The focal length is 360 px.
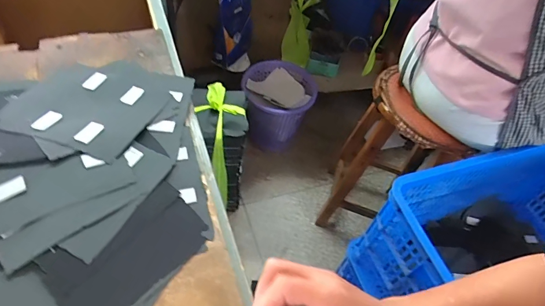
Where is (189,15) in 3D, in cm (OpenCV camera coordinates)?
(-37.4, -61.9, 161.1)

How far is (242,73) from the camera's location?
154.6cm

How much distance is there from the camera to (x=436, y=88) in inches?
30.55

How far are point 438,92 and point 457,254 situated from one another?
0.431 metres

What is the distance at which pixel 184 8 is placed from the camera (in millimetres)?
1597

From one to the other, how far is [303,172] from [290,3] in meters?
0.865

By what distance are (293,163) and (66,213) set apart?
1.134m

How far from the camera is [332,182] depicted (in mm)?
1463

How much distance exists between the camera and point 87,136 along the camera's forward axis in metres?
0.484

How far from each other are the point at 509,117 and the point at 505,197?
0.399m

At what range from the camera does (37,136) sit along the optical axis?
47.3cm

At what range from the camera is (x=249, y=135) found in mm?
1468

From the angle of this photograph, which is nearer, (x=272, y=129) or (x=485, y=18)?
(x=485, y=18)

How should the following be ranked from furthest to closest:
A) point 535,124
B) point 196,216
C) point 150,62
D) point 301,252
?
point 301,252 > point 535,124 > point 150,62 > point 196,216

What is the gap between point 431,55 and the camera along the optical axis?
0.775 metres

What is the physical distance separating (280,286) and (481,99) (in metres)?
0.656

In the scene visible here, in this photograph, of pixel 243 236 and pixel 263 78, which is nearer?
pixel 243 236

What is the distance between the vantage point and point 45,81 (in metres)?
0.569

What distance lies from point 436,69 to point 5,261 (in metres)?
0.788

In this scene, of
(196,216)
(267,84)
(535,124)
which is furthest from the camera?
(267,84)

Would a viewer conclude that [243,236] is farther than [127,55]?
Yes

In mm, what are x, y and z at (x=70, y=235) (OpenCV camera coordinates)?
(-224, 91, 401)

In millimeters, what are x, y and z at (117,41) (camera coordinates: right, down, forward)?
(-294, -210, 673)
